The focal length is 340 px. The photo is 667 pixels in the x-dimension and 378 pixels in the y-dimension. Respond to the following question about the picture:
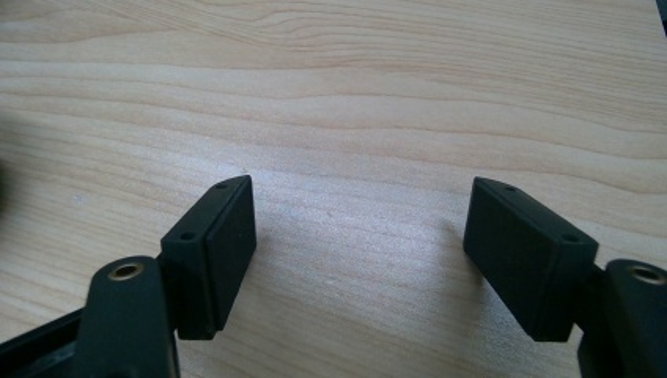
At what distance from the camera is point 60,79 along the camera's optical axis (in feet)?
0.46

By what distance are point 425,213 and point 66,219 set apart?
0.12 m

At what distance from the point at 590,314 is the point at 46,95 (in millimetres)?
187

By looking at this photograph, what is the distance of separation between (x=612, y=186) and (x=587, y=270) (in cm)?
7.8

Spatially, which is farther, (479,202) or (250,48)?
(250,48)

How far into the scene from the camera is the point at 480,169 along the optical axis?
0.398 feet

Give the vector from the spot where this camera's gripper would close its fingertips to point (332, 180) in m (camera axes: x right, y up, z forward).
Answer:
(-0.009, 0.009, 0.006)

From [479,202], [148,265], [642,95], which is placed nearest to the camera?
[148,265]

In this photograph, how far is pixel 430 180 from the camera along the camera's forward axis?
0.12 meters

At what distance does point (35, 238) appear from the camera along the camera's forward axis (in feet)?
0.35

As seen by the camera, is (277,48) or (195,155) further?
(277,48)

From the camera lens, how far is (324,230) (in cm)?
10.9

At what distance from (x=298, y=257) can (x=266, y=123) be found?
0.05m

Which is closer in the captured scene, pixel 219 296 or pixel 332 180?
pixel 219 296

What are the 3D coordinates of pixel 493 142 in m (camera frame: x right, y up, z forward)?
(0.060, 0.017, 0.127)

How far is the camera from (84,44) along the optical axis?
0.491 feet

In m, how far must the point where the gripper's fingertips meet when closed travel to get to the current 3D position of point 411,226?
0.02

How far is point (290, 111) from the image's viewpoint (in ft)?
0.43

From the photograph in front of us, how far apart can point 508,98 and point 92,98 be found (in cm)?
16.7

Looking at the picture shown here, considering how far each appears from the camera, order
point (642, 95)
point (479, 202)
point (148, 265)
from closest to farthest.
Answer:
point (148, 265), point (479, 202), point (642, 95)

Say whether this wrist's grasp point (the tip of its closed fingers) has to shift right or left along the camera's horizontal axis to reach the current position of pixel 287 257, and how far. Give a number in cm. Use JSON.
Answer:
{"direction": "left", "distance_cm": 2.3}

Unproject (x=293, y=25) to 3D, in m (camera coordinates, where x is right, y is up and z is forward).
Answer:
(-0.018, 0.075, 0.157)

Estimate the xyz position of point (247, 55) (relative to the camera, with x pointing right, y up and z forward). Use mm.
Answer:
(-37, 57, 147)

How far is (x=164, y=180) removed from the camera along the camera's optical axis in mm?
117

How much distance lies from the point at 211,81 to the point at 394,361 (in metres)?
0.12

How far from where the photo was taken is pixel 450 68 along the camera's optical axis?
145 mm

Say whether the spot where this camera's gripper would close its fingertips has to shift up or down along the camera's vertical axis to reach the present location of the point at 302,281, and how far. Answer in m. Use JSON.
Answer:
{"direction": "down", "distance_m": 0.021}
